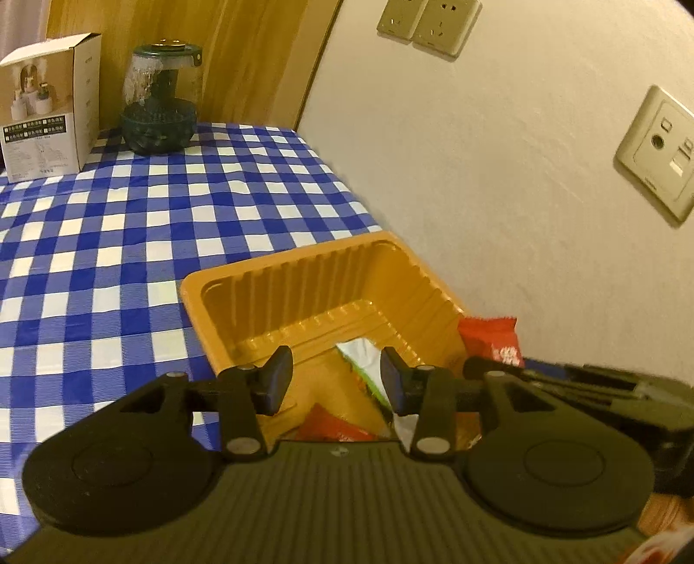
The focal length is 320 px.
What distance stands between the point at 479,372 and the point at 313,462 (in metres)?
0.15

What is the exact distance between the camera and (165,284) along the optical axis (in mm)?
266

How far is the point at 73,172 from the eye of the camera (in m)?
0.32

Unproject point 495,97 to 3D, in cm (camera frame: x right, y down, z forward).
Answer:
(16.4, -18.4, 27.3)

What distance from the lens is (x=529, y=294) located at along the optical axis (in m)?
0.28

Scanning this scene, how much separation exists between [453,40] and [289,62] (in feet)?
1.07

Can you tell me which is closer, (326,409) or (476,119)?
(326,409)

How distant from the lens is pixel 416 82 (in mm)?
357

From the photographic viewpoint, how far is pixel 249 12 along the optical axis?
15.35 inches

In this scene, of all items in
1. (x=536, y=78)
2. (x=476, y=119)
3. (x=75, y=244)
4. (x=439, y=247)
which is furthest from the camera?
(x=439, y=247)

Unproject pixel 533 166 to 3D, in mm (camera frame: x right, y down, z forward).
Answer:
(187, -103, 257)

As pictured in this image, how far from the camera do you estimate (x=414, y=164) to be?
386 millimetres

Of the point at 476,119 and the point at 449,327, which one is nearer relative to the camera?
the point at 449,327

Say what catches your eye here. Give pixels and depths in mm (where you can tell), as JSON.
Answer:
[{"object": "white product box", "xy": [48, 117]}, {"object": "orange ribbed plastic tray", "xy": [304, 282], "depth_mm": 266}, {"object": "red packet", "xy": [334, 427], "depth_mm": 195}, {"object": "dark green glass jar", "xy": [161, 104]}]

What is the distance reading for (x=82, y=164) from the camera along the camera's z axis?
32.9 cm

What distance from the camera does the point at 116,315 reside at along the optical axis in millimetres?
225

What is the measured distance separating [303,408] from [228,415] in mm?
172

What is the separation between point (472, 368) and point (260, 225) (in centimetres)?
27.8
